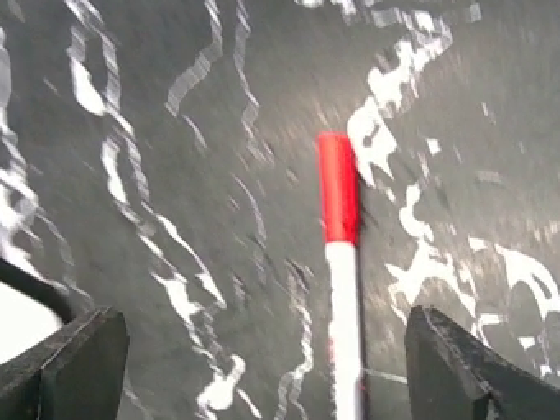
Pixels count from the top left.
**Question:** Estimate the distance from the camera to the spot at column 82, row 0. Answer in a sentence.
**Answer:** The distance from the camera to the spot at column 82, row 0 is 0.317m.

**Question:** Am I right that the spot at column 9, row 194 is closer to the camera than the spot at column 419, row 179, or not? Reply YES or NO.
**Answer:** NO

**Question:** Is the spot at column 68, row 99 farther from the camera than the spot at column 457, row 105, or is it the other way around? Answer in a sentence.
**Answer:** Of the spot at column 68, row 99 and the spot at column 457, row 105, the one sitting further away is the spot at column 68, row 99.

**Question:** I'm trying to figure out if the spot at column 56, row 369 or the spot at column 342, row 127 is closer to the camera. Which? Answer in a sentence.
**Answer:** Between the spot at column 342, row 127 and the spot at column 56, row 369, the nearer to the camera turns out to be the spot at column 56, row 369.

